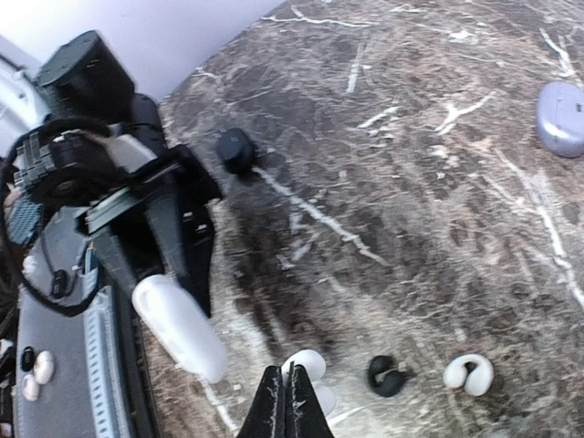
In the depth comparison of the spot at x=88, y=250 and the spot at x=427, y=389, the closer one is the spot at x=427, y=389.
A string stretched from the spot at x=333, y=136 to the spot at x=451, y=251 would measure 15.3 cm.
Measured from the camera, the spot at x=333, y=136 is 28.2 cm away.
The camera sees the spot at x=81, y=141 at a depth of 12.3 cm.
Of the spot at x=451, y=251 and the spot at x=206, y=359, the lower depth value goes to the spot at x=206, y=359.
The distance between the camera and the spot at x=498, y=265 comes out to 16.2 cm.
